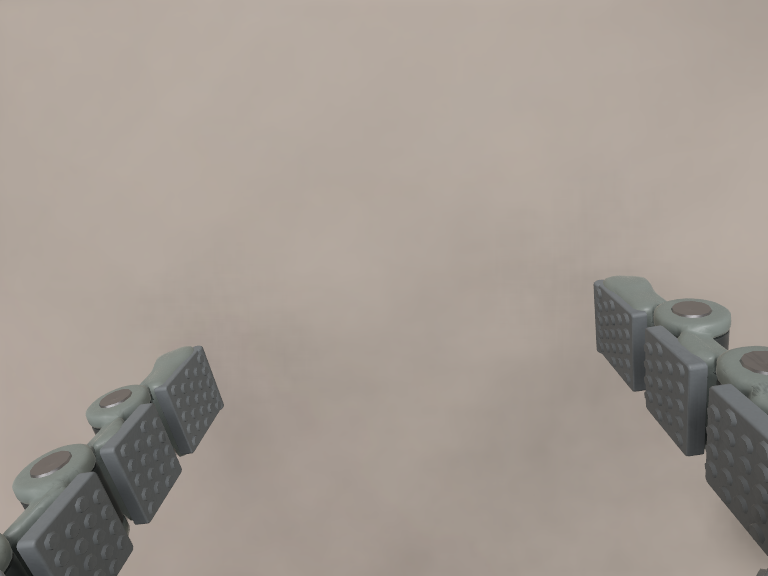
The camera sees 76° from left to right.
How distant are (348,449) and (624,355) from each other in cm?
11.7

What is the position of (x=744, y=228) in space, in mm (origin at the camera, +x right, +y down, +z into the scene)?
(119, -20, 162)

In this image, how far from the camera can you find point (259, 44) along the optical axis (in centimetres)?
14.8

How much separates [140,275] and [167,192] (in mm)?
33

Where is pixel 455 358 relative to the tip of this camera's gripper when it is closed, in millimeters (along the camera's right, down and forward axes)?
(23, 9, 35)

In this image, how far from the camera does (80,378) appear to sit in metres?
0.193

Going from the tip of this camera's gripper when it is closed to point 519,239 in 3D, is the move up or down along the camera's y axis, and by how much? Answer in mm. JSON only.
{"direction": "up", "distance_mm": 34}

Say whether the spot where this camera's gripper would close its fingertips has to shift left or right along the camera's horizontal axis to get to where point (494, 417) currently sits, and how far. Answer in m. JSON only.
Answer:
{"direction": "right", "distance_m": 0.039}

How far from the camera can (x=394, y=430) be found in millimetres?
197

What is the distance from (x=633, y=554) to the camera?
0.216 meters

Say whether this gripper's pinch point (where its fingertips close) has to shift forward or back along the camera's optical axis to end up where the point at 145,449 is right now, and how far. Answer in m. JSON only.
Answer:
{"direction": "back", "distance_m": 0.031}

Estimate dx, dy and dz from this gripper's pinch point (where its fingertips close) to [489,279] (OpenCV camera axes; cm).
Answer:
(3.3, -2.1, 2.3)

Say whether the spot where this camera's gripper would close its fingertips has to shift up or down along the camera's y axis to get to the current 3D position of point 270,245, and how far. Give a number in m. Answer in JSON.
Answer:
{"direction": "up", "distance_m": 0.032}

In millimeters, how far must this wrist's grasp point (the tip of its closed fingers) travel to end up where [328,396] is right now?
56

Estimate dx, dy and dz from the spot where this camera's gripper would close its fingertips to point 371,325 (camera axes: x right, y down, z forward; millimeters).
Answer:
(-8, -4, 32)

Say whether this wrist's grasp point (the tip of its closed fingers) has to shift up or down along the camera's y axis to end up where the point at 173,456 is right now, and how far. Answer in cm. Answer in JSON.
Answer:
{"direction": "down", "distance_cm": 2.6}

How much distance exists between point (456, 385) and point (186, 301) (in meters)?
0.105

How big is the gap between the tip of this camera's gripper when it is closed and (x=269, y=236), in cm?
5.9

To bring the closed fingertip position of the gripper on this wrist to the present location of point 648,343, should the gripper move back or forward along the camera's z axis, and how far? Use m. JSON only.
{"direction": "back", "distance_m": 0.039}

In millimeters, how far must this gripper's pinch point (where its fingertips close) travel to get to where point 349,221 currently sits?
47
